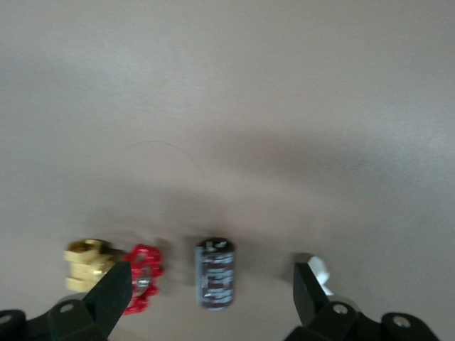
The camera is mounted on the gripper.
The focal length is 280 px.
> Does moving the brass valve leftward, as the camera sees it, eat into the gap between it and the capacitor?
no
> A lid slides in horizontally and hides the brass valve only after hiding the capacitor. From which side of the image does it enter: left or right?
right
